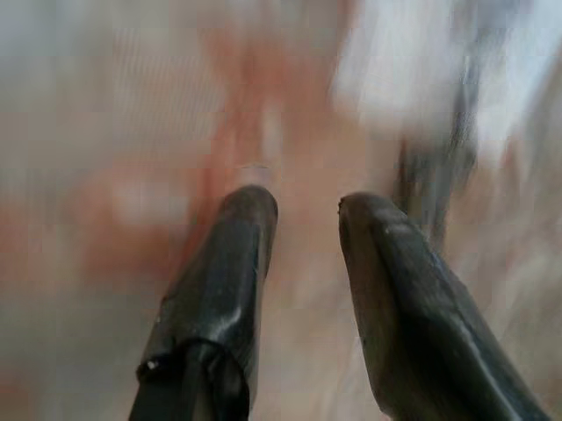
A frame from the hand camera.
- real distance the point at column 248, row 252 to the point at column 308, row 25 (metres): 0.08
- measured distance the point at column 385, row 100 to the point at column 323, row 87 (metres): 0.03
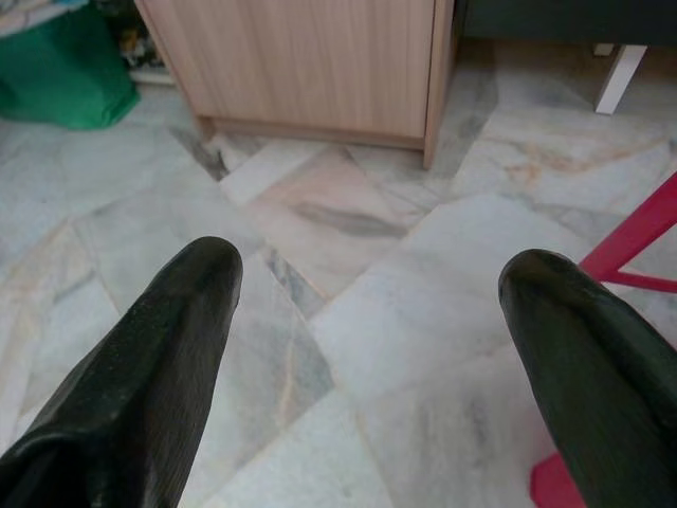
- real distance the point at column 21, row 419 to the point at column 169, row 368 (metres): 0.91
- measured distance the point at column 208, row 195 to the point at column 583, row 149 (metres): 0.85
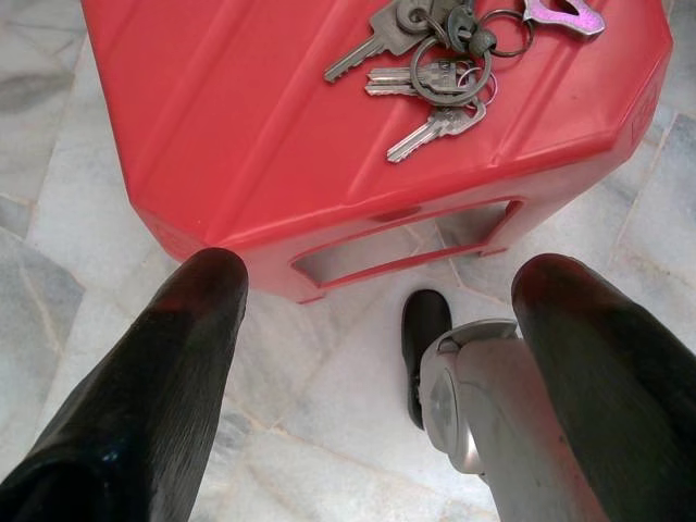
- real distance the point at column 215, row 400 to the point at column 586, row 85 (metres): 0.20
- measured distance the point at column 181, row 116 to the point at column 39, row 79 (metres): 0.68
